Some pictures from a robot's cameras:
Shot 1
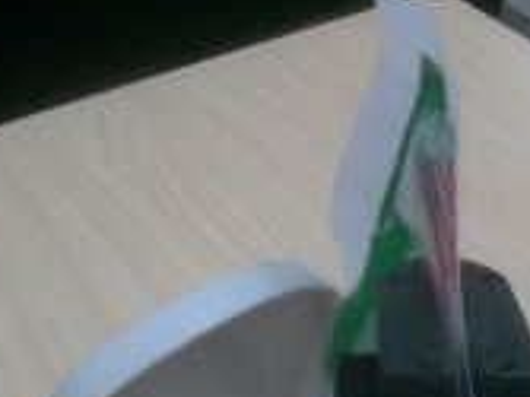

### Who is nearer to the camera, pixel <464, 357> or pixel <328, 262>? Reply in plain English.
The nearer to the camera, of pixel <464, 357> and pixel <328, 262>, is pixel <464, 357>.

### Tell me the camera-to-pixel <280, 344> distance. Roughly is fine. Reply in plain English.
The camera sees pixel <280, 344> at a depth of 16 cm.

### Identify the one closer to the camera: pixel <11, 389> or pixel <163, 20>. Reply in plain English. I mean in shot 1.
Pixel <11, 389> and pixel <163, 20> differ in depth, and the closer of them is pixel <11, 389>.

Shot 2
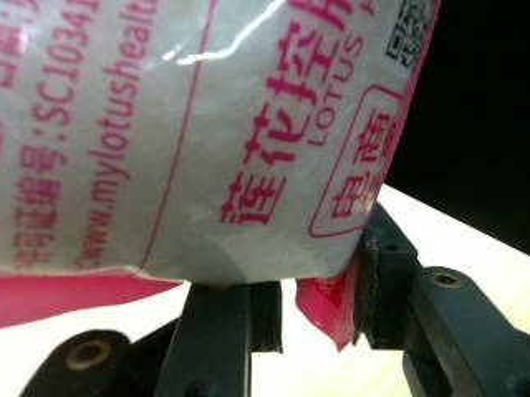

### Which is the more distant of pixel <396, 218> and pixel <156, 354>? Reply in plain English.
Comparing pixel <156, 354> and pixel <396, 218>, the more distant object is pixel <396, 218>.

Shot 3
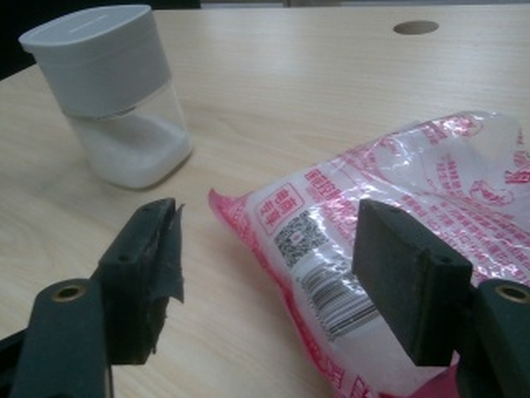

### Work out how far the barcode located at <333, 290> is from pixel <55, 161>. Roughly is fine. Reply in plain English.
The distance separating the barcode located at <333, 290> and pixel <55, 161> is roughly 30 cm.

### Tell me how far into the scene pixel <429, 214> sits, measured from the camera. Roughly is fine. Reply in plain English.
Along the camera's viewing axis, pixel <429, 214> is 15 cm out.

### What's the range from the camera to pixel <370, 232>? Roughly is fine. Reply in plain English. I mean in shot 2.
The camera sees pixel <370, 232> at a depth of 8 cm.

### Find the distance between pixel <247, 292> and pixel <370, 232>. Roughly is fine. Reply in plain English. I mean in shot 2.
Measured point to point, pixel <247, 292> and pixel <370, 232> are 3 cm apart.

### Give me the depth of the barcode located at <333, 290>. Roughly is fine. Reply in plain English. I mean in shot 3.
The camera is separated from the barcode located at <333, 290> by 14 cm.

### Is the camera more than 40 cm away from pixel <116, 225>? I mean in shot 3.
No.

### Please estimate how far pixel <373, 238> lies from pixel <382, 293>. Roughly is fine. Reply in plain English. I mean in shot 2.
From pixel <373, 238> to pixel <382, 293> it is 1 cm.

